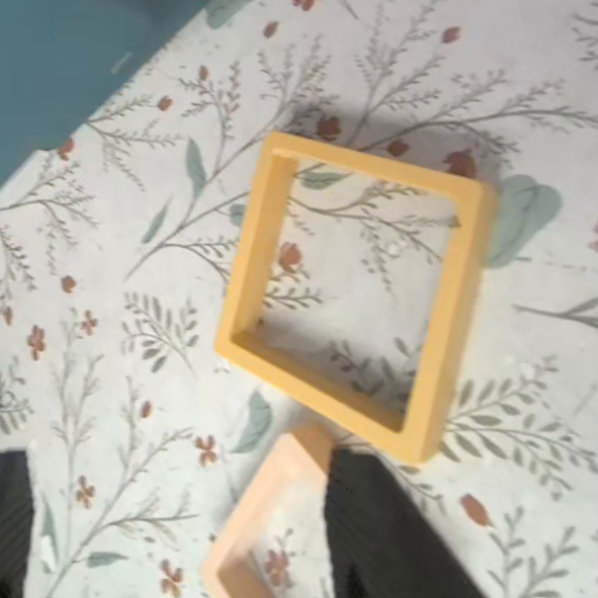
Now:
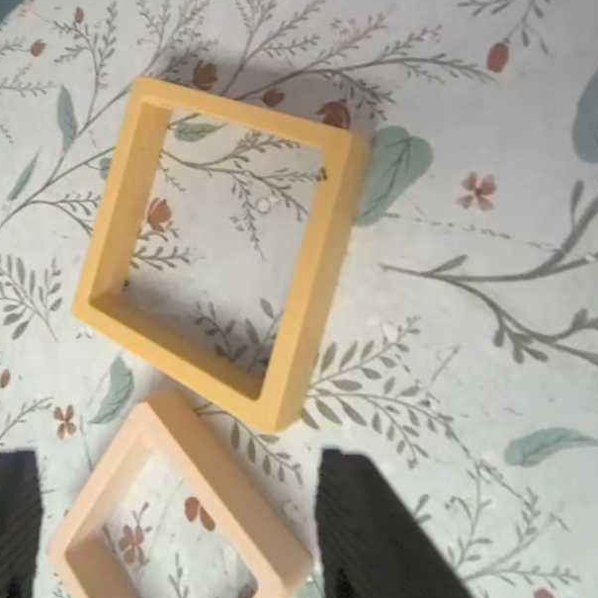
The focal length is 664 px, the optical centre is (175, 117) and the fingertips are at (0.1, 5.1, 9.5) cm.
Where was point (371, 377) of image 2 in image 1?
[509, 412]
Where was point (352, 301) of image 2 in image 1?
[487, 340]
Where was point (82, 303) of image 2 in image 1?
[223, 340]
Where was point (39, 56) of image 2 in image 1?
[166, 111]
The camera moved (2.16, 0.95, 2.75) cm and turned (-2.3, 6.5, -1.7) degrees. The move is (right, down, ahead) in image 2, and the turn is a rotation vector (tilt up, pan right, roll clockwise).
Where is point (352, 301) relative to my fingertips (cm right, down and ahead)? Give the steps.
Same point in image 1: (487, 340)
Lens distortion: small
With the camera's turn undone = (487, 340) rotated by (2.3, -6.5, 1.7) degrees = (390, 309)
Parallax in x = 390 - 352 = 38 px
Pixels from centre = 390 - 175 = 215 px
Depth = (focal length · move right - pixels from centre · move ahead) / parallax = (664 · 2.16 - 215 · 2.75) / 38 = (1434.24 - 591.25) / 38 = 842.99 / 38 = 22.2 cm
Right of the camera ≈ 5.9 cm
Down from the camera ≈ 5.7 cm
From the fingertips = (right, down, depth) - fingertips = (5.9, 5.7, 22.2) - (0.1, 5.1, 9.5) = (5.8, 0.6, 12.7) cm
Would closing now pinch that exact spot? no
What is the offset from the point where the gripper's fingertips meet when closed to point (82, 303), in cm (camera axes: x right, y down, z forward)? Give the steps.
Same point in image 1: (223, 340)
Lens distortion: small
With the camera's turn undone = (223, 340) rotated by (2.3, -6.5, 1.7) degrees = (141, 311)
Parallax in x = 141 - 82 = 59 px
Pixels from centre = 141 - 175 = -34 px
Depth = (focal length · move right - pixels from centre · move ahead) / parallax = (664 · 2.16 - (-34) · 2.75) / 59 = (1434.24 - (-93.5)) / 59 = 1527.74 / 59 = 25.9 cm
Right of the camera ≈ -3.6 cm
Down from the camera ≈ 6.8 cm
From the fingertips = (right, down, depth) - fingertips = (-3.6, 6.8, 25.9) - (0.1, 5.1, 9.5) = (-3.7, 1.7, 16.4) cm
Would closing now pinch that exact spot? no
